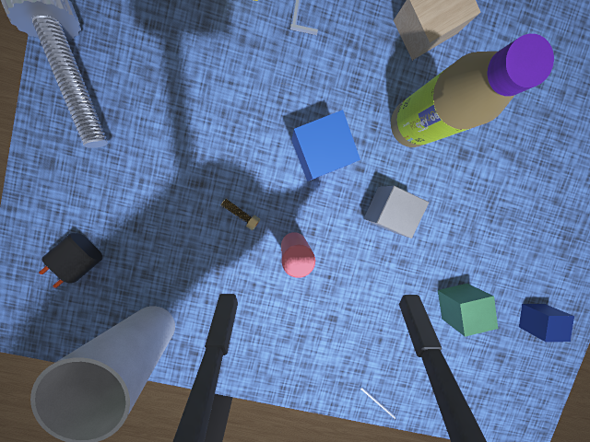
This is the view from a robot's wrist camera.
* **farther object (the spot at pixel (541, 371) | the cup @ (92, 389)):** the spot at pixel (541, 371)
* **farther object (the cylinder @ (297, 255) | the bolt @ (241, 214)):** the bolt
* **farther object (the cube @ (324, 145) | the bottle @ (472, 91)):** the cube
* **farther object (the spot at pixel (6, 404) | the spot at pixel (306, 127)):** the spot at pixel (6, 404)
